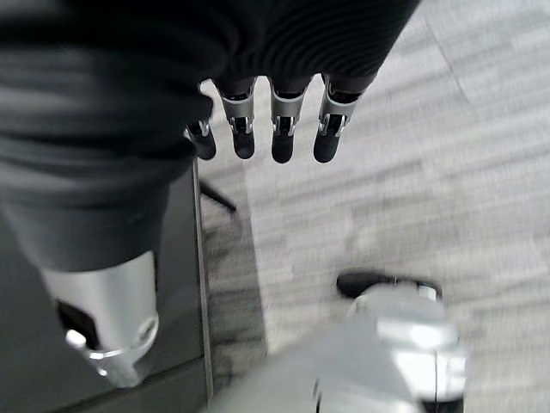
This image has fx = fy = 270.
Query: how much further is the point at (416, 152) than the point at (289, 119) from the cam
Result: 43.9 centimeters
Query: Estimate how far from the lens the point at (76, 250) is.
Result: 6.1 centimeters
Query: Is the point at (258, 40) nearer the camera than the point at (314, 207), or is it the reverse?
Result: the point at (258, 40)
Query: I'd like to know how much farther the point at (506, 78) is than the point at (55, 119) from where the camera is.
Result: 52.9 centimeters
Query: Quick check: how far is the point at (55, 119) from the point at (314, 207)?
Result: 62.5 centimeters
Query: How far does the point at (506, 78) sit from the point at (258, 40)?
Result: 77.4 centimeters
